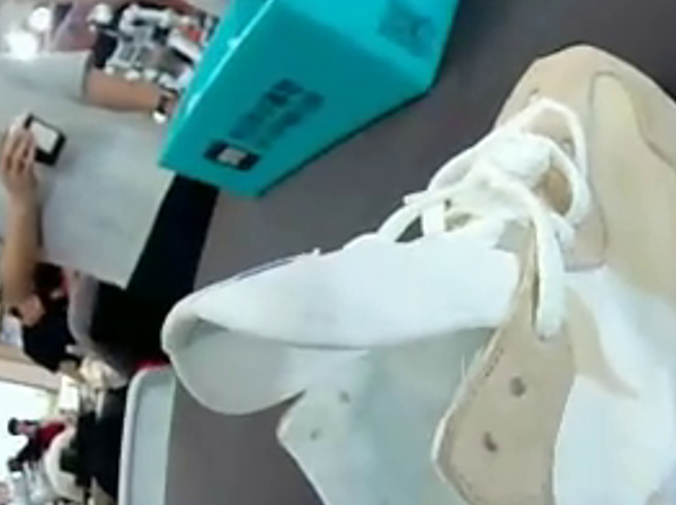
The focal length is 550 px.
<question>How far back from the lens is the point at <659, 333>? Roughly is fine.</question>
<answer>13 cm</answer>
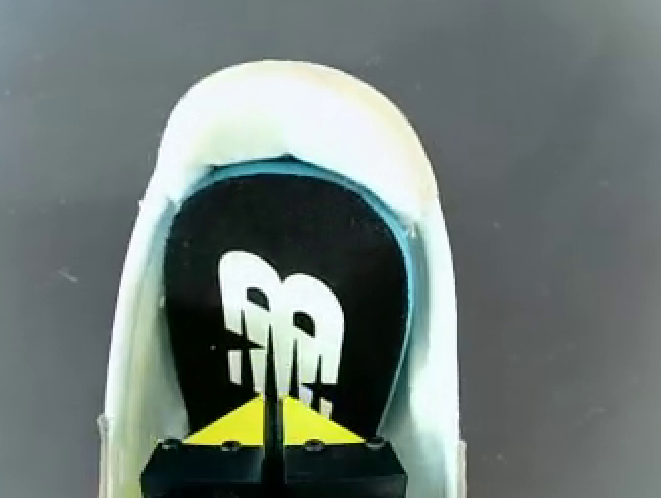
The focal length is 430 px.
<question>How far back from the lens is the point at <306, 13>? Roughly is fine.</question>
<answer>19 cm</answer>
